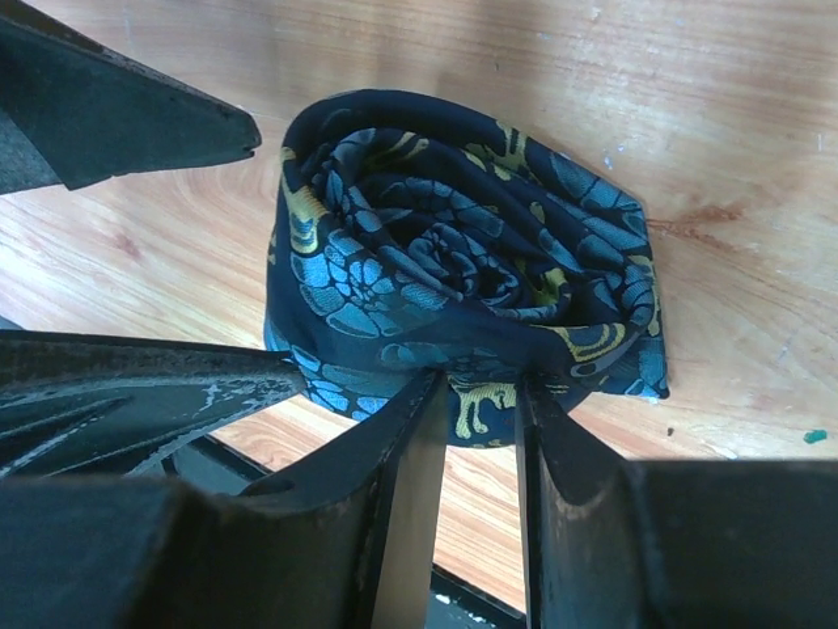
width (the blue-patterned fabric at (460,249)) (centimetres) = 9.2
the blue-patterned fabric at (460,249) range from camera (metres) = 0.134
